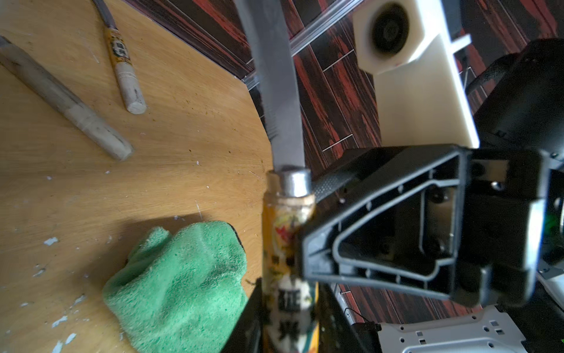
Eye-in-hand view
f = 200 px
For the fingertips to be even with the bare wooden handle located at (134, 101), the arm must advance 22.9 cm.
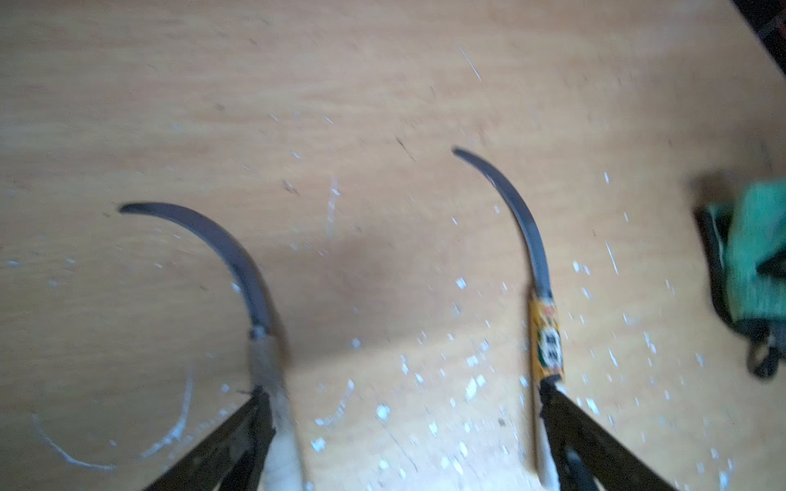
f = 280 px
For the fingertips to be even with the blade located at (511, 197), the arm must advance 21.3 cm.
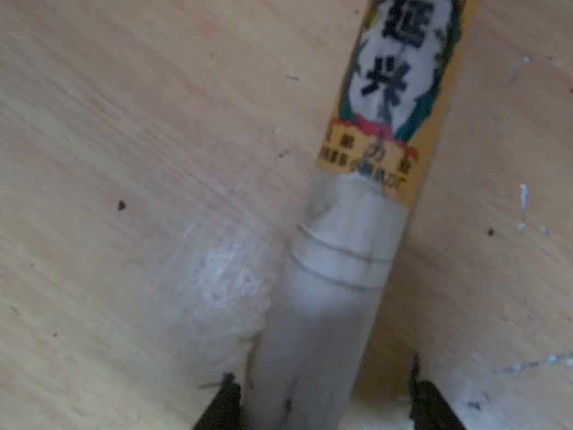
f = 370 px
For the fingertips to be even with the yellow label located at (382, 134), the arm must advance 1.3 cm.
